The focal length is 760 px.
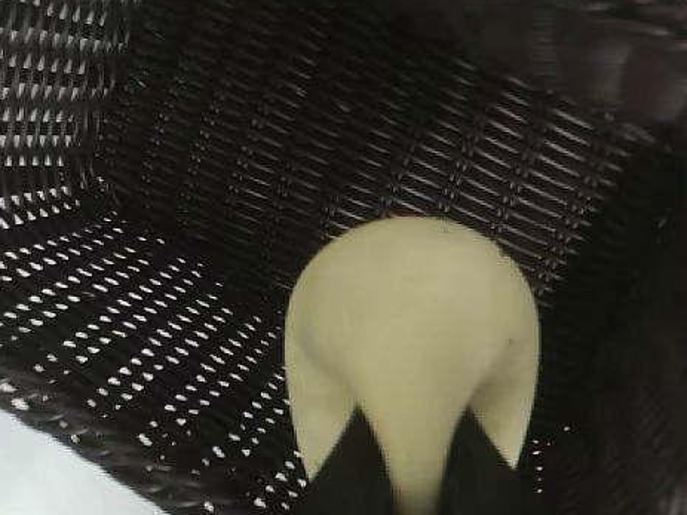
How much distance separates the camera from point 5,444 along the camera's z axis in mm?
360

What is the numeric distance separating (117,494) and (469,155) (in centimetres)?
21.6

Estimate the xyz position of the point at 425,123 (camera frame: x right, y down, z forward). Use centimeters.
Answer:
(3.0, -4.9, 27.7)

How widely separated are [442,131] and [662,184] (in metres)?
0.079

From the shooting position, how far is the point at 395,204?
283 millimetres

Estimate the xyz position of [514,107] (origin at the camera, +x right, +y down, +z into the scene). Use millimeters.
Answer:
(61, -54, 268)

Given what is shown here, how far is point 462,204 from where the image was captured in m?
0.277

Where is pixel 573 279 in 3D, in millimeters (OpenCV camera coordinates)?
(83, 8, 270)

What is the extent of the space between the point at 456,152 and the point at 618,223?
63 millimetres

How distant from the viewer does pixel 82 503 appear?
0.353m

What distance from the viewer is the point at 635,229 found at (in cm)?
26.3

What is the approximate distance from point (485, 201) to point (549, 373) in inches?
2.67

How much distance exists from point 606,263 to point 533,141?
51 mm

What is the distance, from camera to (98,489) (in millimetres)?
350

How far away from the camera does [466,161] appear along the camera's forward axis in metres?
0.275

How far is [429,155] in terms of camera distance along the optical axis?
0.278m

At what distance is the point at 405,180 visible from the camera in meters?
0.281
